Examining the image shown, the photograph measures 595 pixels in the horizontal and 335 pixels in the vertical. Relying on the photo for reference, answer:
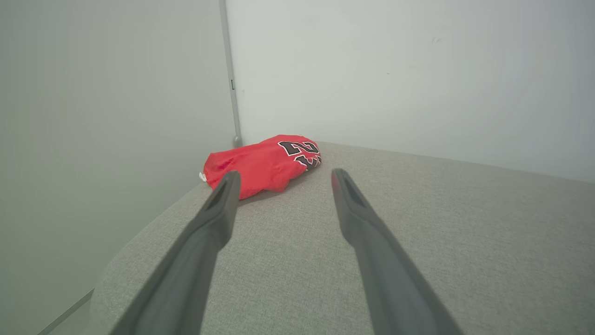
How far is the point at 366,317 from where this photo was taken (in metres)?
0.212

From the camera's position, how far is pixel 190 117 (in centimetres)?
69.7

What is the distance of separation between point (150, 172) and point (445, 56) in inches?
33.22

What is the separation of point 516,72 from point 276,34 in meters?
0.671

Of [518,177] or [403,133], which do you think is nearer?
[518,177]

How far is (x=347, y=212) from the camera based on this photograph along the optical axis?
0.261ft

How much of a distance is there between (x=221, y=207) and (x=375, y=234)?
53 mm

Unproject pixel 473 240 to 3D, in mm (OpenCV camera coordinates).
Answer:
(219, 98, 273)

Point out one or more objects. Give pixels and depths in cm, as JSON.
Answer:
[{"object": "garment", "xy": [260, 164], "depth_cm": 38.6}]

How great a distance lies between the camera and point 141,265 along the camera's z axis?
28.6 cm

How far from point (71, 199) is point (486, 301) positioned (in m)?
0.689

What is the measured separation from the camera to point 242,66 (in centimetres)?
81.8

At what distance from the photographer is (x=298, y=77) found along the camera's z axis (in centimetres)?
76.1

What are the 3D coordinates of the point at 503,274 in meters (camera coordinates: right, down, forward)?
(0.223, 0.122, 0.233)

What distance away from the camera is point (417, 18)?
22.77 inches

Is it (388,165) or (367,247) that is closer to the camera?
(367,247)

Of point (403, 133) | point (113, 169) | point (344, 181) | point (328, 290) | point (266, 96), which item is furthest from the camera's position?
point (266, 96)

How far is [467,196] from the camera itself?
35.0 centimetres
